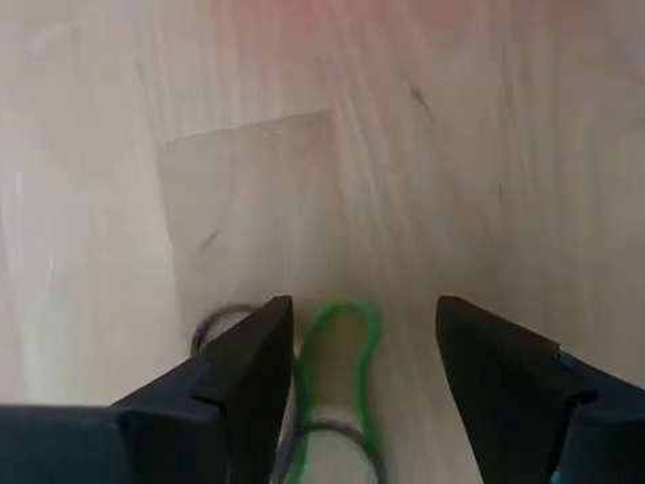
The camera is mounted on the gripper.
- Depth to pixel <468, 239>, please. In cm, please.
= 11
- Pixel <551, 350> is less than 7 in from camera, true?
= yes
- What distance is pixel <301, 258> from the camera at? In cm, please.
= 12
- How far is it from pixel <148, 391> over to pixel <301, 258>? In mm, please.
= 59
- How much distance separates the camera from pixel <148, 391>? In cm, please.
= 6
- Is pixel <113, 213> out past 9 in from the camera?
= no
